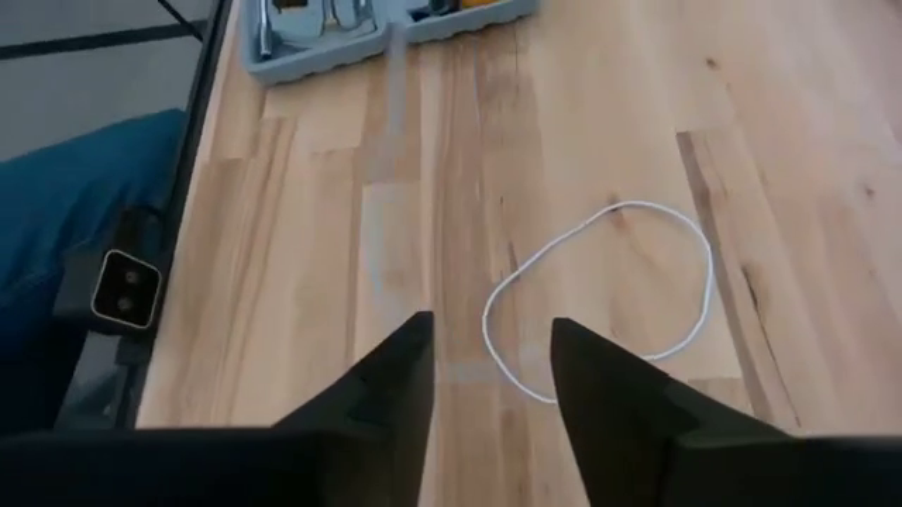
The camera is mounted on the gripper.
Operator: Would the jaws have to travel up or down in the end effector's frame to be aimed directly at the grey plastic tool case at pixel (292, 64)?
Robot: Up
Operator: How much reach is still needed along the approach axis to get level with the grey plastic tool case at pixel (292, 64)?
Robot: 28.8 centimeters
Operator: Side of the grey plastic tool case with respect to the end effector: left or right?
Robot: Left
